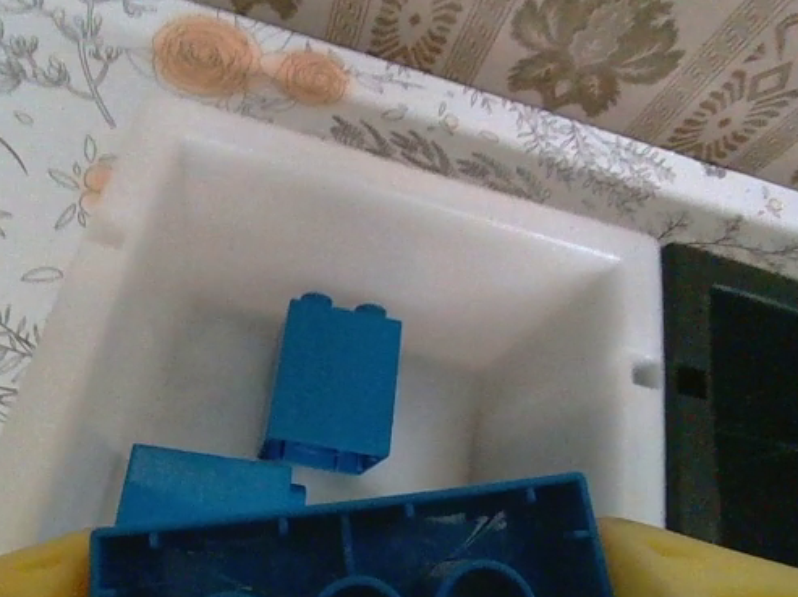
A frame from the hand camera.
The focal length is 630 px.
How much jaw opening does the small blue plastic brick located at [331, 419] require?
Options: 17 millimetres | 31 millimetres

31 millimetres

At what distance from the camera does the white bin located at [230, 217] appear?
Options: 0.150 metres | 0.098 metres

0.150 metres

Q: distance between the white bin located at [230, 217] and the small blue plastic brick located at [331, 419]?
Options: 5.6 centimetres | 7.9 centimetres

5.6 centimetres

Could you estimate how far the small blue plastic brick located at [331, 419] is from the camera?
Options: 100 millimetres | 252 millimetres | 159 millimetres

159 millimetres

